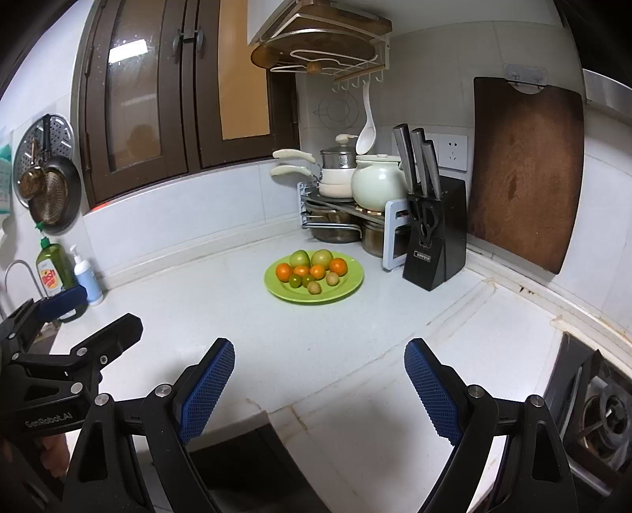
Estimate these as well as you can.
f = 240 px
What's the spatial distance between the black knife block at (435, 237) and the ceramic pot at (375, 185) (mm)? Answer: Straight line: 173 mm.
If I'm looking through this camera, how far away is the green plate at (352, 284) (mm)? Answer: It's about 497 mm away.
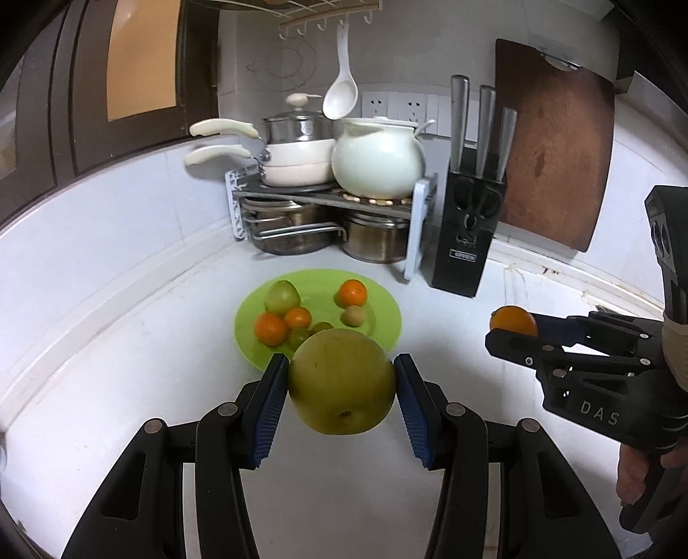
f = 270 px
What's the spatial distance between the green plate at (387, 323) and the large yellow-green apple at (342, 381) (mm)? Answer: Straight line: 248 mm.
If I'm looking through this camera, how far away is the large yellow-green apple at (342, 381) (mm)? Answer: It's about 99 mm away.
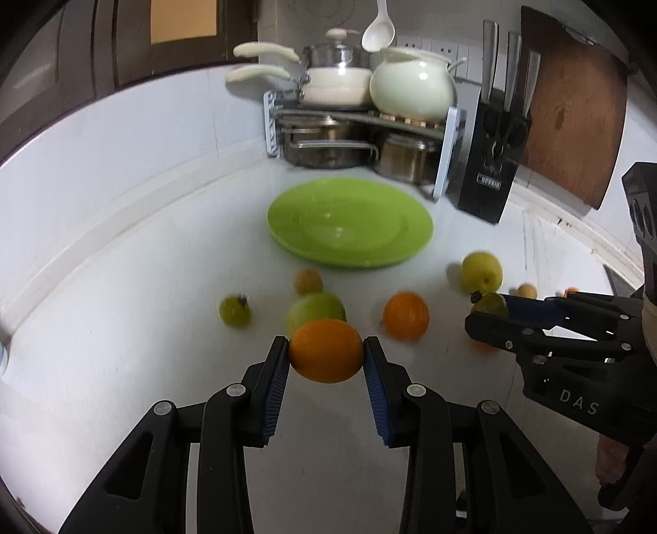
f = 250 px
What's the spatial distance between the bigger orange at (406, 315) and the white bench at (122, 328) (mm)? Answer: Straight line: 287 mm.
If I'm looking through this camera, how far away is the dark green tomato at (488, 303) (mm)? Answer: It's about 143 mm away.
